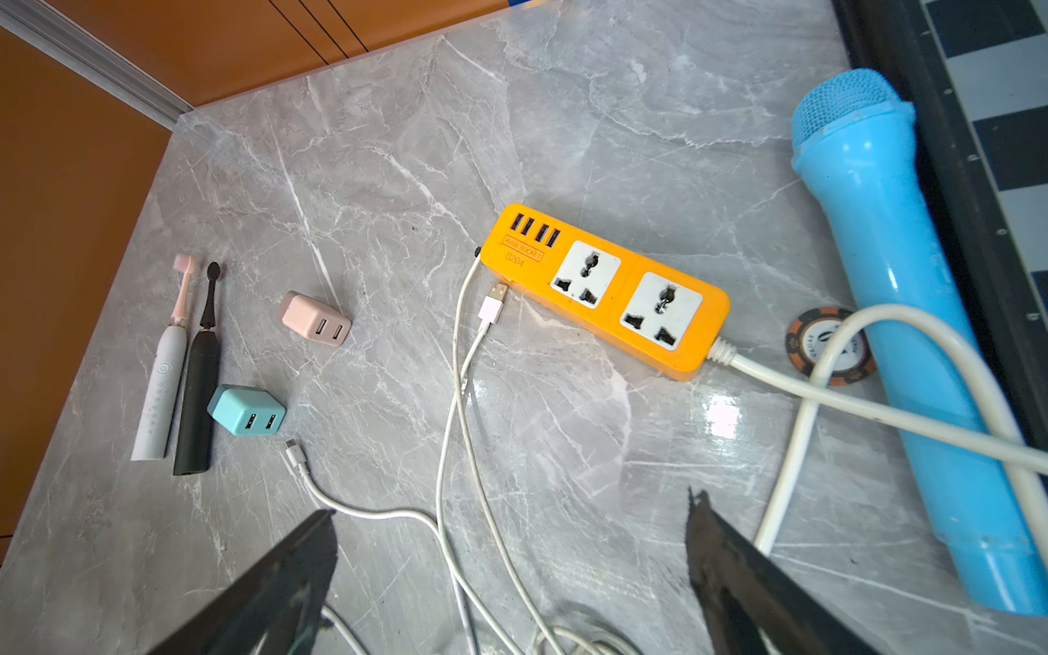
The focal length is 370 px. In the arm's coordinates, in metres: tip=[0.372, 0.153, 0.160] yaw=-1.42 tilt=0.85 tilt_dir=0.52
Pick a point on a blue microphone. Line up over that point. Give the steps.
Blue microphone: at (853, 121)
Going straight down, the gripper lands at: (605, 483)
Offset right in the image ≈ 0.140 m
Offset up in the image ≈ 0.164 m
Image right, in the arm's axes = (cos(yaw), sin(yaw)) = (cos(-1.42), sin(-1.42)) = (0.150, -0.989)
Image up, in the arm's axes = (-sin(yaw), cos(yaw)) = (0.989, 0.150)
Move = offset right · image right + offset up · image up = 0.140 · (0.150, -0.989) + 0.164 · (0.989, 0.150) = (0.183, -0.114) m
Target = tip + move = (0.372, 0.153) + (0.183, -0.114) = (0.555, 0.039) m
Length of the move = √(0.183² + (-0.114)²) = 0.216 m
Lined up before the move (within 0.02 m)? 0.216 ≥ 0.02, so no
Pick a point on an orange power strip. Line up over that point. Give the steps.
Orange power strip: at (653, 310)
Going straight down, the gripper lands at: (605, 483)
Offset right in the image ≈ 0.038 m
Offset up in the image ≈ 0.089 m
Image right, in the arm's axes = (cos(yaw), sin(yaw)) = (cos(-1.42), sin(-1.42)) = (0.150, -0.989)
Image up, in the arm's axes = (-sin(yaw), cos(yaw)) = (0.989, 0.150)
Move = offset right · image right + offset up · image up = 0.038 · (0.150, -0.989) + 0.089 · (0.989, 0.150) = (0.094, -0.024) m
Target = tip + move = (0.372, 0.153) + (0.094, -0.024) = (0.466, 0.129) m
Length of the move = √(0.094² + (-0.024)²) = 0.097 m
Lined up before the move (within 0.02 m)? 0.097 ≥ 0.02, so no
